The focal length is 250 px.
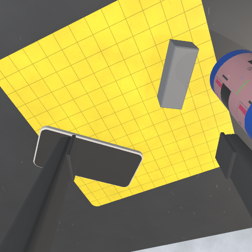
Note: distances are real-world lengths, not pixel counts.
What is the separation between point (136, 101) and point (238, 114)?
13.0 cm

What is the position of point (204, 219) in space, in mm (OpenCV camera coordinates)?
(148, 174, 460)

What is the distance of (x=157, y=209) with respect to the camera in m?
0.442

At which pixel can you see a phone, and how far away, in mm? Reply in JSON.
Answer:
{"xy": [93, 157], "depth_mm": 361}

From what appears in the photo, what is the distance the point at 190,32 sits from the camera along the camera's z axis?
27.8cm

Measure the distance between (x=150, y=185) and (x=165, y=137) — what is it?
9.8 cm

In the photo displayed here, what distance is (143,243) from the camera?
0.497 m

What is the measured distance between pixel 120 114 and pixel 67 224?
0.847ft

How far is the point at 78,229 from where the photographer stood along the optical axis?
0.467m

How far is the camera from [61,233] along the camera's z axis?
471 mm

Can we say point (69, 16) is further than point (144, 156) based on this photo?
No

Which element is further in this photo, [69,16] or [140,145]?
[140,145]

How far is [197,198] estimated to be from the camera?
0.429 meters

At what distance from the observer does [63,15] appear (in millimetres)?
267

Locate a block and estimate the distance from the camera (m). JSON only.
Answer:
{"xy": [177, 73], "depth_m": 0.270}

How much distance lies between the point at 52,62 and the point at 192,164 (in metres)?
0.252

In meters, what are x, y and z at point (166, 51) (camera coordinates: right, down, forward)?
(0.048, -0.088, 0.289)

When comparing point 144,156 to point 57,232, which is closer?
point 144,156

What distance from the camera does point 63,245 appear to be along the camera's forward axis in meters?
0.492
